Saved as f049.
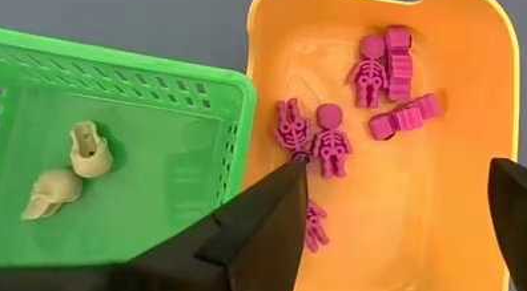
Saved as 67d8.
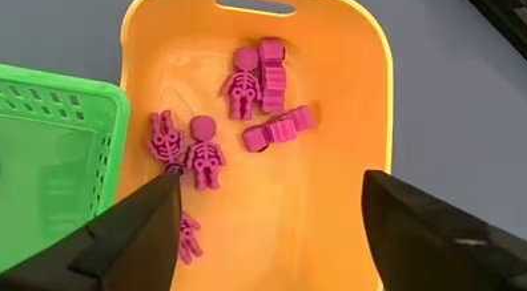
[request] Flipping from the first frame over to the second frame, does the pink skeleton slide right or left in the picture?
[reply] left
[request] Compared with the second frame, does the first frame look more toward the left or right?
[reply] left
